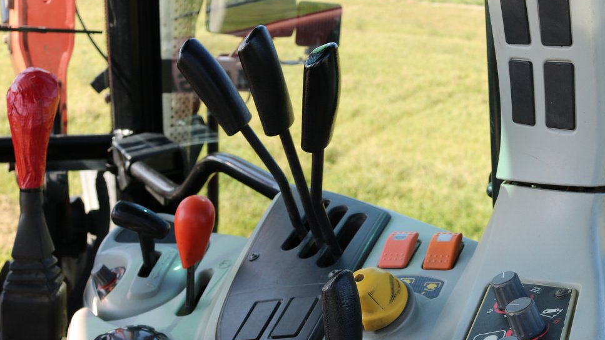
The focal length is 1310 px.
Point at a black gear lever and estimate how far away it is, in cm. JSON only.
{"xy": [276, 109], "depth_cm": 108.2}
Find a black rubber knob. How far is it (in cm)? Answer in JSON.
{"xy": [343, 327], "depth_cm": 99.5}
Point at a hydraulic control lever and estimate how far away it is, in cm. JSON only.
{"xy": [32, 244], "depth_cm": 132.1}
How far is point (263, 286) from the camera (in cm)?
119.9
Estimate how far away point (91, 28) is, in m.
1.901
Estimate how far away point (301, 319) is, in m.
1.144
